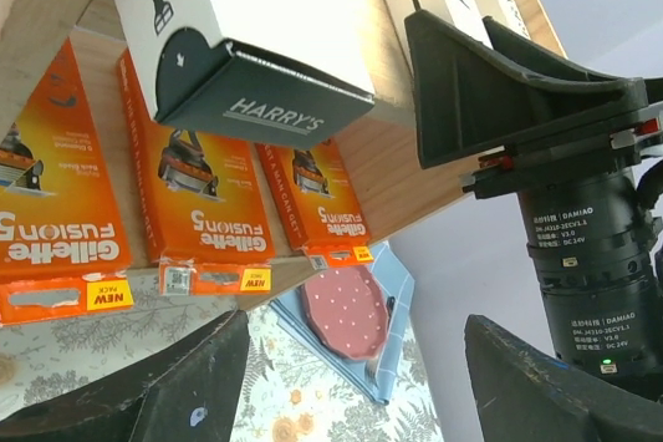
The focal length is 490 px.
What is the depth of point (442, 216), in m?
1.00
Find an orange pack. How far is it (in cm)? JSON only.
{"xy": [208, 229], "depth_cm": 36.8}
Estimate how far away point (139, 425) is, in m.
0.08
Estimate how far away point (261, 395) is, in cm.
63.6
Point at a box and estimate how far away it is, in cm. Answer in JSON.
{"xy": [246, 47], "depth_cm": 10.4}
